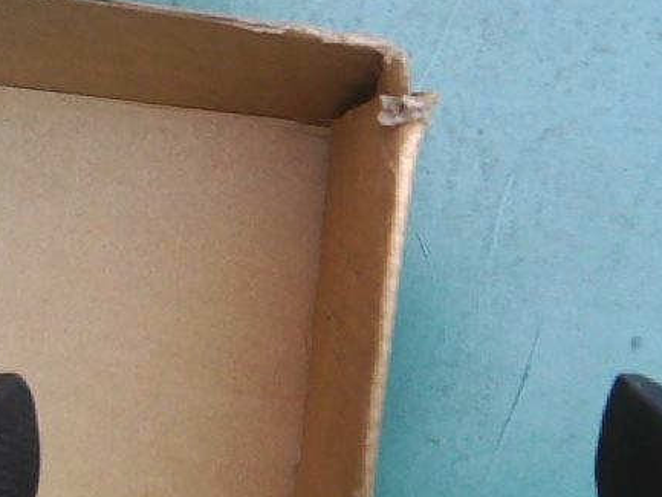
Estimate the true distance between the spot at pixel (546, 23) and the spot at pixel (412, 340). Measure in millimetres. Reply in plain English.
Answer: As the crow flies, the spot at pixel (546, 23) to the spot at pixel (412, 340) is 113 millimeters.
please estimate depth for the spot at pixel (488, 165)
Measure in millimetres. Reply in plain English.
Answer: The image puts the spot at pixel (488, 165) at a depth of 251 millimeters.
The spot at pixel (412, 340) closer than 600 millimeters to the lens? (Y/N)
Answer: Y.
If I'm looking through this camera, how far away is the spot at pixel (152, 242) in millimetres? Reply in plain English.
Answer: In camera coordinates, the spot at pixel (152, 242) has a depth of 250 millimeters.
